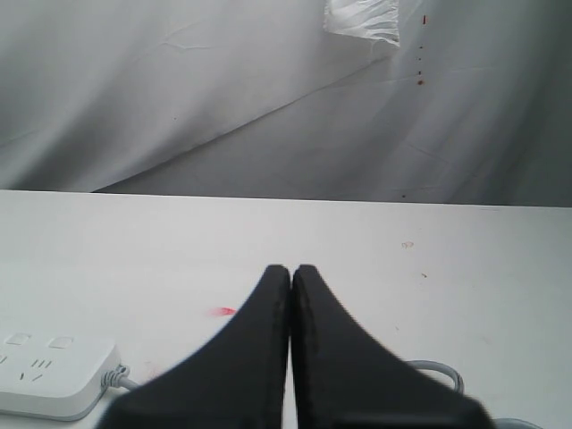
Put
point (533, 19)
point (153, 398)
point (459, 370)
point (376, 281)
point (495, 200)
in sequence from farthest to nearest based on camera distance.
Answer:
point (495, 200), point (533, 19), point (376, 281), point (459, 370), point (153, 398)

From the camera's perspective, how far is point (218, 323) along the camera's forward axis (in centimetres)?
44.7

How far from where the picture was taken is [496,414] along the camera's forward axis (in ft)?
1.11

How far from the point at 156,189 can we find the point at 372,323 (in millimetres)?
724

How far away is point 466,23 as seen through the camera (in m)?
0.80

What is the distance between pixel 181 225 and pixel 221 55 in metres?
0.40

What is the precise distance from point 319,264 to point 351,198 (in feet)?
1.49

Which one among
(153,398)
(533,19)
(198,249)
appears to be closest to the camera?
(153,398)

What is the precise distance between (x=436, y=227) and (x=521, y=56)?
422mm

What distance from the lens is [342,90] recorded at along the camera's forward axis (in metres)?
0.88

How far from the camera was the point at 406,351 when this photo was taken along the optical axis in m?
0.40

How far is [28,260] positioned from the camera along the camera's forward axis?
57.2 cm

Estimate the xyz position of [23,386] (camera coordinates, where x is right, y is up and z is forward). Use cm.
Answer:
(-20.1, -14.8, 34.2)

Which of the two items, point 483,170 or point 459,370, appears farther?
point 483,170

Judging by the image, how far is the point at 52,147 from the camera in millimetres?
1015

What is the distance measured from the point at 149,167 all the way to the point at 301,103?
379 millimetres

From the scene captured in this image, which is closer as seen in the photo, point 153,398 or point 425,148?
point 153,398

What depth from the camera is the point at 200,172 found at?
3.272ft

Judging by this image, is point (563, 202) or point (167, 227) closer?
point (167, 227)

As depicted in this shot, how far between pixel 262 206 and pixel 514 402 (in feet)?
1.41

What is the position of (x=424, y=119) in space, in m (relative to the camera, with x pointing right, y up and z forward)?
(0.274, 0.149, 0.874)

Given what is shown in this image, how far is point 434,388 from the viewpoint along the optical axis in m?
0.06

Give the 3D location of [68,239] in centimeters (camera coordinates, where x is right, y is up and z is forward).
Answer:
(-30.3, -6.2, 62.0)
